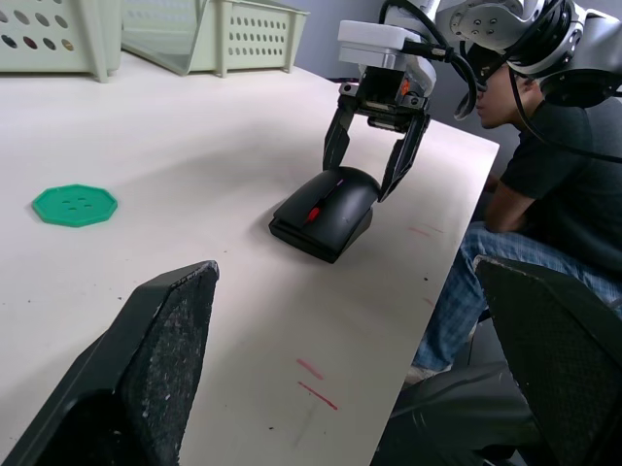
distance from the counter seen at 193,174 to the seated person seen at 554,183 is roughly 0.845 meters
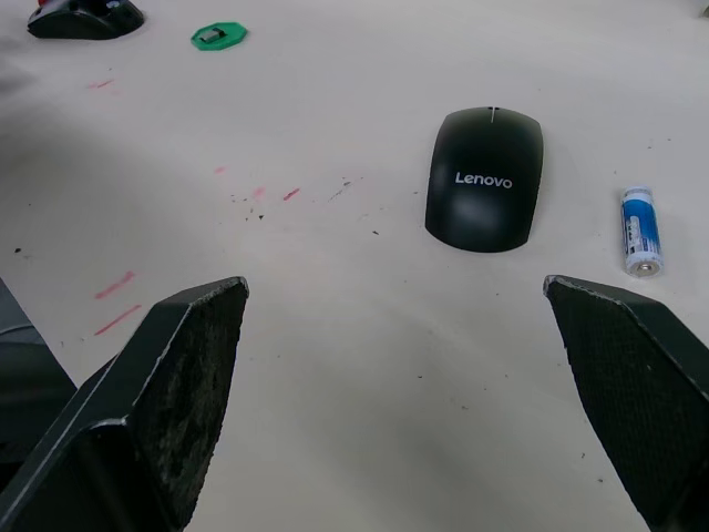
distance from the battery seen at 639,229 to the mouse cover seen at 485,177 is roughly 0.073 meters
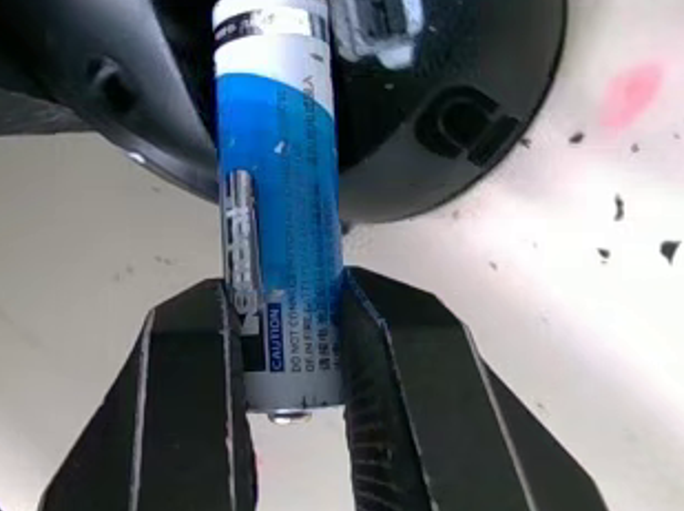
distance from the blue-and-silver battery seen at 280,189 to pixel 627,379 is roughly 0.059 meters
